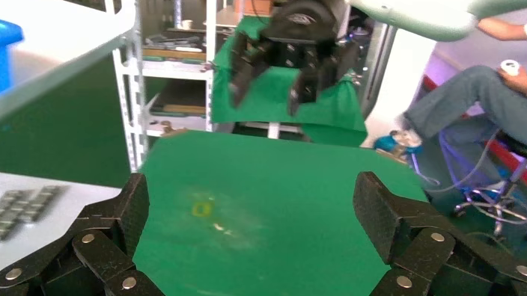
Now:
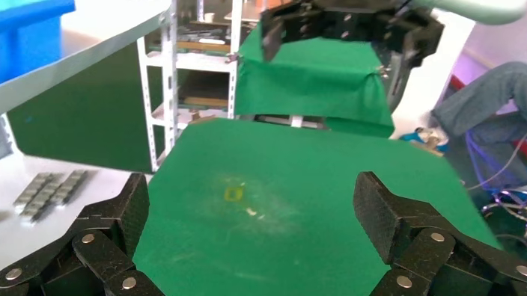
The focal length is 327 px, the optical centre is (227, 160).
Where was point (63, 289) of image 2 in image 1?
on the gripper
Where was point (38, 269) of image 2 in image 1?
on the gripper
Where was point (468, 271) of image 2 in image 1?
on the gripper
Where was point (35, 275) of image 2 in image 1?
on the gripper
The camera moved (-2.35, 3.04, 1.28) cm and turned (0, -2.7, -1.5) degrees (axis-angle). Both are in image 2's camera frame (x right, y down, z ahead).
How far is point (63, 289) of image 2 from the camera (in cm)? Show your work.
Match in image 1: it moves with the camera, so can't triangulate
Depth ~ 9.9 cm
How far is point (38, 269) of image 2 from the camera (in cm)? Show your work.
Match in image 1: it moves with the camera, so can't triangulate
Depth ~ 9.4 cm
